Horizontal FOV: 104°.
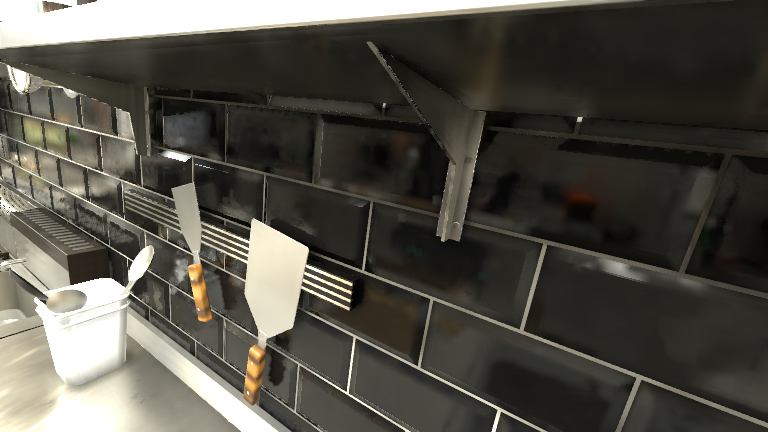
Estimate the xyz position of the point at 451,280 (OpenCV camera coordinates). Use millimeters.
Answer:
(78, 75, 349)

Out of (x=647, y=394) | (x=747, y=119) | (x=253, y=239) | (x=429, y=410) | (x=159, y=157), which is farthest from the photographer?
(x=159, y=157)

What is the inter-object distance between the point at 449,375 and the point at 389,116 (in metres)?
0.32

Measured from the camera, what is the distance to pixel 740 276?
23.2cm

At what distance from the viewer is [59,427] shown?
1.700 ft

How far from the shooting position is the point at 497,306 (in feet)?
1.07

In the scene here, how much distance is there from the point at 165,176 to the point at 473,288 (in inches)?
25.46

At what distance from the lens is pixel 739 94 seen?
14.2cm

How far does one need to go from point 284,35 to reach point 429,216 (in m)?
0.25

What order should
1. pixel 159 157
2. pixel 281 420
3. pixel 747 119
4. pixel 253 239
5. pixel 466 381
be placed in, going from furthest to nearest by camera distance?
pixel 159 157
pixel 281 420
pixel 253 239
pixel 466 381
pixel 747 119

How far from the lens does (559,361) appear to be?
30.4cm

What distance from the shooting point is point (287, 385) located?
20.72 inches

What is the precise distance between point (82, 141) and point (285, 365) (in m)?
0.84

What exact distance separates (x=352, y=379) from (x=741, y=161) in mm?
481

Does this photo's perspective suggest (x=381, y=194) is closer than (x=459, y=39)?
No

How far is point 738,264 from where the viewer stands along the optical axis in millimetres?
231

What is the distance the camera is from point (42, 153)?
0.99 m

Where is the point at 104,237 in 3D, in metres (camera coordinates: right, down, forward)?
(-0.774, 0.060, 0.834)

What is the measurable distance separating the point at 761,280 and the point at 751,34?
0.25m

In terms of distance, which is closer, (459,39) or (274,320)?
(459,39)

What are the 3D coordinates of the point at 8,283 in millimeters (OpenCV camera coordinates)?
(-1200, 216, 962)

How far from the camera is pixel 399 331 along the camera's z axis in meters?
0.39

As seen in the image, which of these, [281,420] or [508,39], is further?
[281,420]
